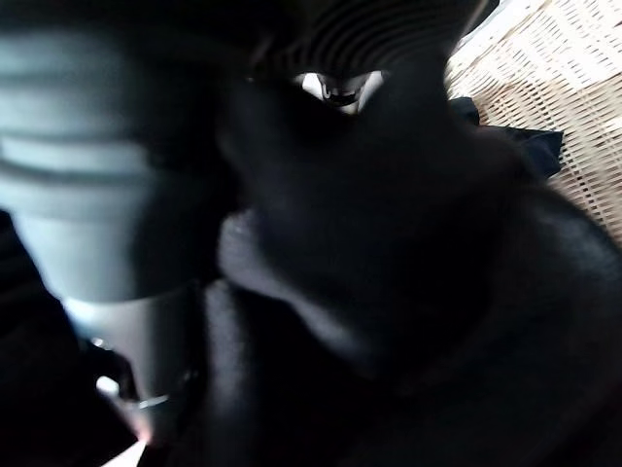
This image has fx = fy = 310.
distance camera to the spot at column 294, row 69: 6.4 centimetres
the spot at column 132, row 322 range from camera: 7.8 centimetres
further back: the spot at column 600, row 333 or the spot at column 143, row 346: The spot at column 143, row 346
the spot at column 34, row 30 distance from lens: 4.4 centimetres
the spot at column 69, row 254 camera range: 6.7 centimetres
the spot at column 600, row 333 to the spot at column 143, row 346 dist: 10.8 centimetres
